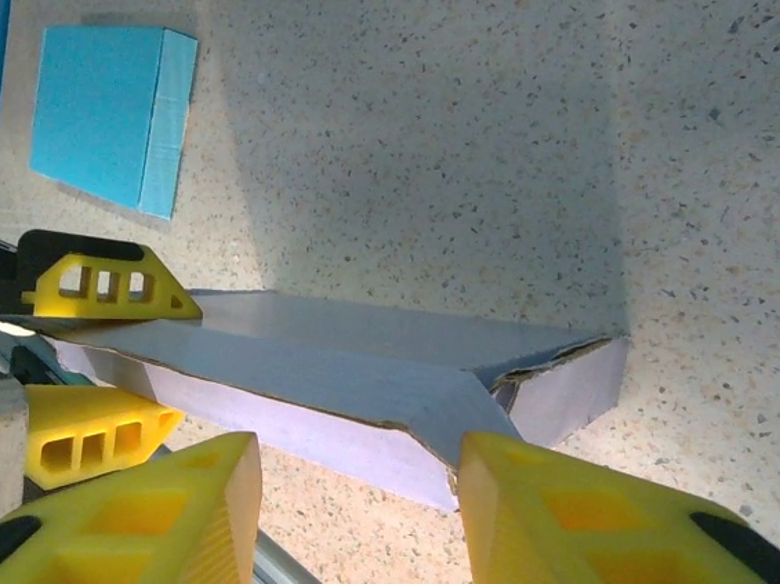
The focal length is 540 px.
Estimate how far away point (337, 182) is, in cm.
31.0
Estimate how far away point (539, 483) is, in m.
0.07
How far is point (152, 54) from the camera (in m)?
0.37
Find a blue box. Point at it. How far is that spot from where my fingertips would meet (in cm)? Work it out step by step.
Where the fingertips would meet: pixel (359, 459), depth ≈ 9.3 cm
Blue box: pixel (115, 86), depth ≈ 40.5 cm
Forward = object depth − fingertip depth = 40.5 − 9.3 = 31.2 cm
Right of the fingertips ≈ -17.9 cm
Down from the fingertips ≈ -16.4 cm
Straight-line distance = √(forward² + right² + down²) = √(31.2² + (-17.9)² + (-16.4)²) = 39.5 cm
